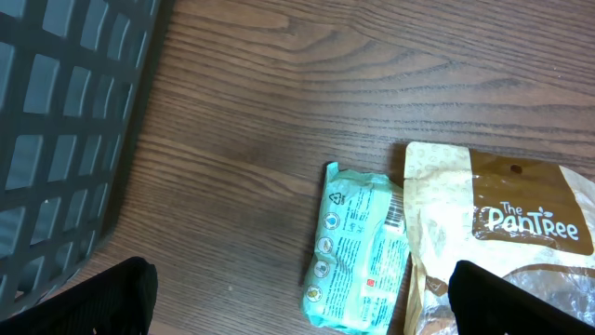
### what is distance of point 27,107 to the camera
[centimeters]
Roughly 12.9 centimeters

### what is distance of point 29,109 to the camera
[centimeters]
Roughly 13.0 centimeters

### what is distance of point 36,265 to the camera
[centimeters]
Roughly 17.1 centimeters

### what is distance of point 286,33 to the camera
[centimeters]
Roughly 24.3 centimeters

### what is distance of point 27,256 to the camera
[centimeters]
Roughly 15.7 centimeters

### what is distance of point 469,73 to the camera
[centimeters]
Roughly 23.6 centimeters

